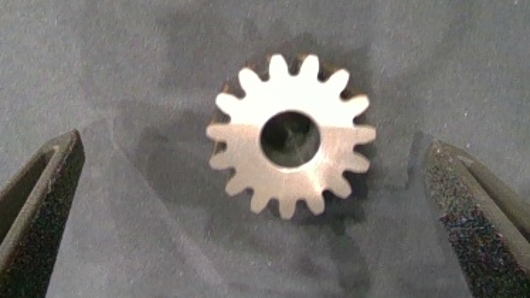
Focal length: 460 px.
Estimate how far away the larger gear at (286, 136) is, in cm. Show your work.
True span: about 4.4 cm
Edges: (209, 136), (374, 136)
Apparent span = 374 - 209 = 165 px
Depth = focal length * true span / apparent span = 460 * 4.4 / 165 = 12.3 cm
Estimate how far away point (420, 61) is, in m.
0.13
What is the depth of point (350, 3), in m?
0.13
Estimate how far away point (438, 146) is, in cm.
11.9
